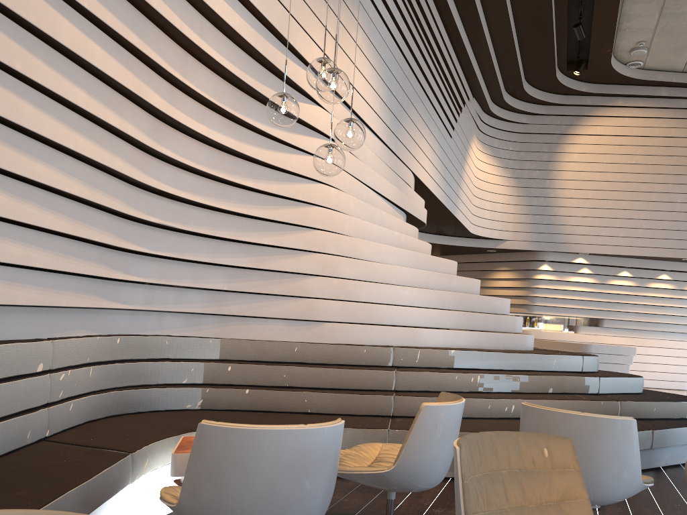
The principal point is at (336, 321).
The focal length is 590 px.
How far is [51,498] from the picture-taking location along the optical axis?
2.25 meters

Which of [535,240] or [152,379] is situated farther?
[535,240]

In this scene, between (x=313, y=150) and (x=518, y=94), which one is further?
(x=518, y=94)

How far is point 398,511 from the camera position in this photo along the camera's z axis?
3.52m

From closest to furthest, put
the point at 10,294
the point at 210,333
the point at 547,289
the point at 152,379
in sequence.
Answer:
the point at 10,294, the point at 152,379, the point at 210,333, the point at 547,289

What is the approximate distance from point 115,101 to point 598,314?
11928mm

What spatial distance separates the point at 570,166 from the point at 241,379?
976cm

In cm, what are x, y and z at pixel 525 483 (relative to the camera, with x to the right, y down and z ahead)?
(67, 58, 211)

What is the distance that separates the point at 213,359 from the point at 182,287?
631mm

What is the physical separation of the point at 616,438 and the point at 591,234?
9.95 m

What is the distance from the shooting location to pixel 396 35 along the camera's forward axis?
5997 mm

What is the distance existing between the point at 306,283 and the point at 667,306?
10.9m

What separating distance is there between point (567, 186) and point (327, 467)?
1120 centimetres

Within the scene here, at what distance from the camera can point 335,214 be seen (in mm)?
4762

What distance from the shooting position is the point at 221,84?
3.55 meters

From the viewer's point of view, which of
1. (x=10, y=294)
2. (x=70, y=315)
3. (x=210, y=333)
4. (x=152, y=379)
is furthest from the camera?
(x=210, y=333)

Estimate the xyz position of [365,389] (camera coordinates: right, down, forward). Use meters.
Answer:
(0.23, 0.54, 4.69)

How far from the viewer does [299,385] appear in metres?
4.55

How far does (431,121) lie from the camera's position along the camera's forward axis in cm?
764

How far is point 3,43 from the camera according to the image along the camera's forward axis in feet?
7.13

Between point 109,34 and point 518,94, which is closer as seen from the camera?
point 109,34

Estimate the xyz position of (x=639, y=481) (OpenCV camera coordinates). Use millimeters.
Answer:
(1470, 780, 2875)

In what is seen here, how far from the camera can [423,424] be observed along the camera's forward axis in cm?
280
